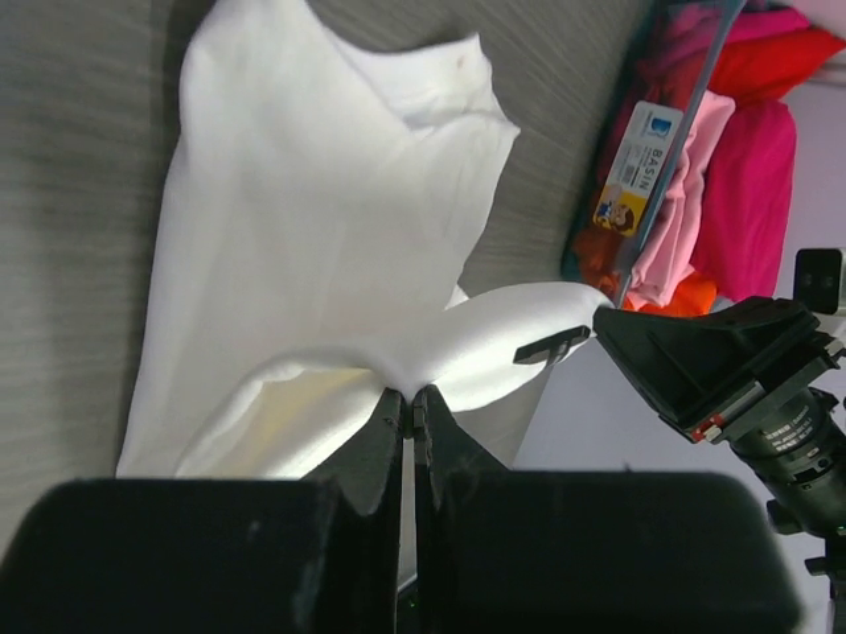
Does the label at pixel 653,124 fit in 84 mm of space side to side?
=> yes
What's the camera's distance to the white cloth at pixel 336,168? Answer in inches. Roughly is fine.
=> 10 in
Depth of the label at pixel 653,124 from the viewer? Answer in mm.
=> 495 mm
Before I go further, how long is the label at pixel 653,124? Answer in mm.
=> 123 mm
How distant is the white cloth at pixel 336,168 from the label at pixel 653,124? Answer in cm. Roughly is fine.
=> 37 cm
